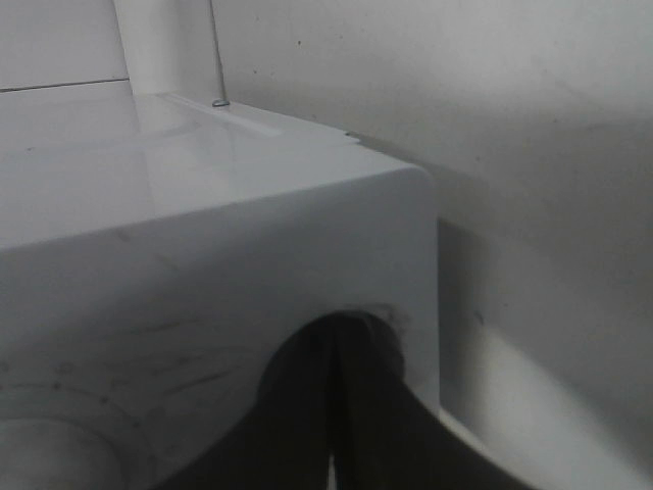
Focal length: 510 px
Looking at the spot at pixel (x=580, y=417) and the spot at pixel (x=176, y=225), the one further back is the spot at pixel (x=580, y=417).
From where the picture was taken, the spot at pixel (x=479, y=107) is about 11.8 cm away.
Seen from the camera, the spot at pixel (x=453, y=197) lies at a depth of 13.3 cm.
Comparing how far the spot at pixel (x=430, y=398) and the spot at pixel (x=551, y=144) are from the camera, the nearer is the spot at pixel (x=551, y=144).
